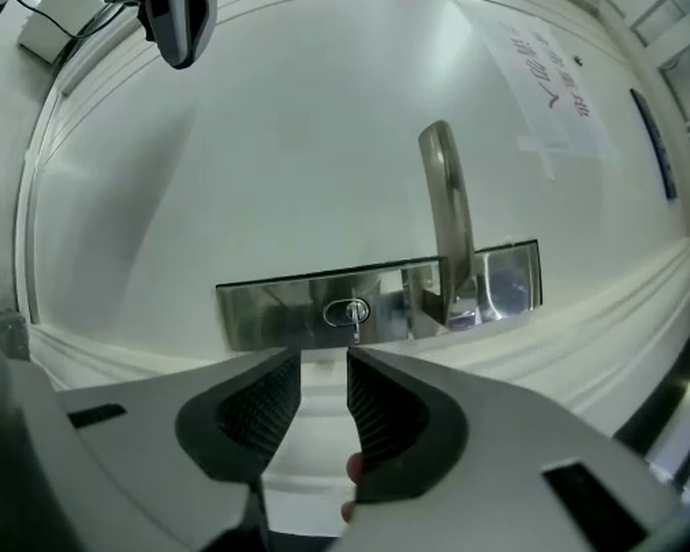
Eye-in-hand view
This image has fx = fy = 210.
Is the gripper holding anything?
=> No, there is nothing visible between the gripper's jaws.
depth of the spot at (340, 219)
Round it.
=> 7 inches
At what distance from the camera does the key at (353, 312) appear? Round it.
=> 7 inches
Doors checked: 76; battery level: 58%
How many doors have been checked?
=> 76 doors have been checked.
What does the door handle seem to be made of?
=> It seems to be made of shiny, silver-coloured metal.
distance from camera to the spot at (327, 351)? Round it.
=> 7 inches
Now find how far the spot at (171, 123) is from the key at (353, 312). Round it.
=> 12 inches
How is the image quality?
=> The image is somewhat soft, with strong wide-angle distortion.
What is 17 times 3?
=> It's 51
